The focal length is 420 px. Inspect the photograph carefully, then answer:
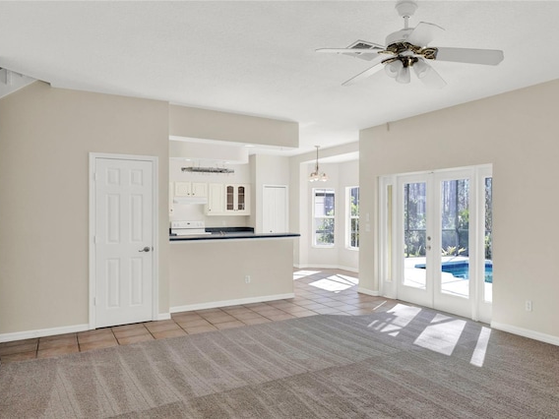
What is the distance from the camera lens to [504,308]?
4678 mm

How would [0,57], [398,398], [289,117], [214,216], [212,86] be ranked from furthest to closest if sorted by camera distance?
[214,216] → [289,117] → [212,86] → [0,57] → [398,398]

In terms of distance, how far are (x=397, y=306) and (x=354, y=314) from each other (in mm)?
794

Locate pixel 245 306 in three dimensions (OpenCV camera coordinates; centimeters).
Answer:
(-48, 136, 592)

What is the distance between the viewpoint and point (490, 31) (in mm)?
3094

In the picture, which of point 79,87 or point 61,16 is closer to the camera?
point 61,16

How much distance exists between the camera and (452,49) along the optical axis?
2647mm

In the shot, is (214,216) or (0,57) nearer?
(0,57)

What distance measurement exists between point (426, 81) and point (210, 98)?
281 cm

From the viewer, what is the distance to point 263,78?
4.27m

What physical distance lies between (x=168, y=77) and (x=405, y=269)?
423cm

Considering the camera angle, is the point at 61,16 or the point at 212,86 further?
the point at 212,86

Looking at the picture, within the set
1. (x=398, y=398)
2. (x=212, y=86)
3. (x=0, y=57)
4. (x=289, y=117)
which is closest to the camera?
(x=398, y=398)

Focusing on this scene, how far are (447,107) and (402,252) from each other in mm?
2193

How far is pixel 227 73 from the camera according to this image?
13.6ft

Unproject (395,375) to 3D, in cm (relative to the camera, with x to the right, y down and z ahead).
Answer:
(95, 136, 342)

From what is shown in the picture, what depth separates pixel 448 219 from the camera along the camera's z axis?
5512mm

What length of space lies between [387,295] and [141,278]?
365cm

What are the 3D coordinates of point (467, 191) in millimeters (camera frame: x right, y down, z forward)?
(2379, -230, 5230)

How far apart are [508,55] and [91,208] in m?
4.49

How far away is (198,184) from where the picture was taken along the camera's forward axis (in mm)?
8783

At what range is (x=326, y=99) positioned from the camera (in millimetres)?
5051

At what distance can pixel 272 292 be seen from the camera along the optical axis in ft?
20.8
